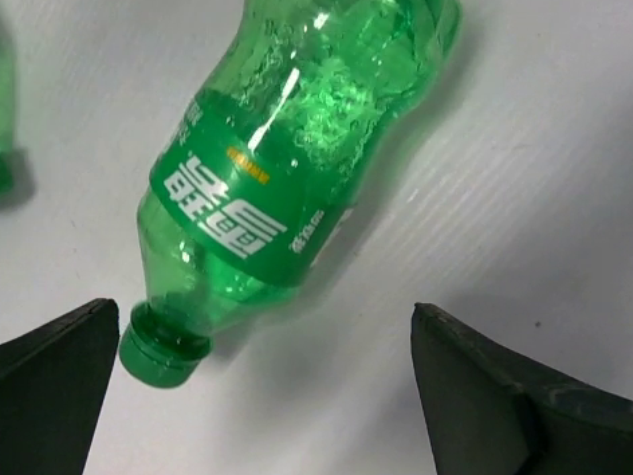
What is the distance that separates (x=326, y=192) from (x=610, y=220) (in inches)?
4.06

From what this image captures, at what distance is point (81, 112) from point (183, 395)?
0.128 metres

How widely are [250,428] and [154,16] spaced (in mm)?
172

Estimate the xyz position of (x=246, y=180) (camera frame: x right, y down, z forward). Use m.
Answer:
(-0.019, -0.016, 0.144)

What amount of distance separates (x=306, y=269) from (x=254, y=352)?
6.8 centimetres

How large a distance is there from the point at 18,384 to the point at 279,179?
0.081 m

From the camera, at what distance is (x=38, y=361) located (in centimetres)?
9.9

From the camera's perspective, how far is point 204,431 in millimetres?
226

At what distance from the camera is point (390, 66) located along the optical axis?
0.146m

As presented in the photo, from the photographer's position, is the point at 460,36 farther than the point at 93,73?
No

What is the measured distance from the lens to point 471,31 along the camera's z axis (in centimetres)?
18.2

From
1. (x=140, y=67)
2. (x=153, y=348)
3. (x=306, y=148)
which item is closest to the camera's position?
(x=306, y=148)

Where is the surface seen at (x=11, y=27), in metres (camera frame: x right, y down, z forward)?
(-0.127, -0.087, 0.211)

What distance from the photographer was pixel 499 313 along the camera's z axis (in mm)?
196

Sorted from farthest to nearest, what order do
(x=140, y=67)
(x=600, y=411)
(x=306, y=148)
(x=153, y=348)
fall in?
(x=140, y=67) → (x=153, y=348) → (x=306, y=148) → (x=600, y=411)

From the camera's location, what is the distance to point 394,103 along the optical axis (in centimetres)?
15.2

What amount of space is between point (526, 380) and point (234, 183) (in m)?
0.088

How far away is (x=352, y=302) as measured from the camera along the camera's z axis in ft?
0.673

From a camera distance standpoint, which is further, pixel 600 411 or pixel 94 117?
pixel 94 117

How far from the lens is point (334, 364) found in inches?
8.28

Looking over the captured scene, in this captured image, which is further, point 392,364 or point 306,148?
point 392,364

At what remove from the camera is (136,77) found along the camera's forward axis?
0.206 meters

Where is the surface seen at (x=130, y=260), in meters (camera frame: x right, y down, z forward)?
(-0.079, 0.010, 0.219)
